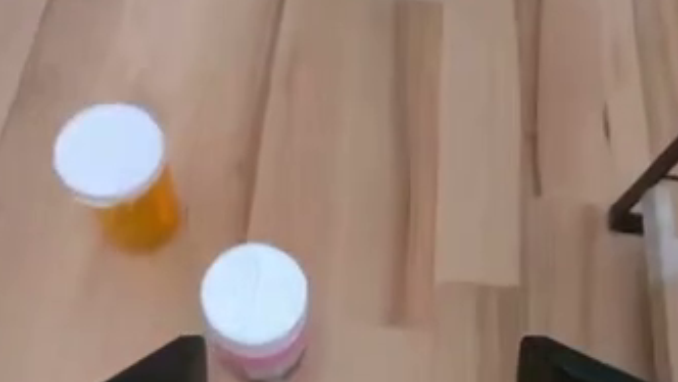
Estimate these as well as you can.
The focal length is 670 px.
### Moving rightward in the image from the orange bottle located at column 113, row 170, is the gripper heading toward or away from the pink bottle located at column 258, row 307?
Toward.

### If I drag the orange bottle located at column 113, row 170 straight away from the pink bottle located at column 258, row 307, which way does it move in the image, right or left?
Left.

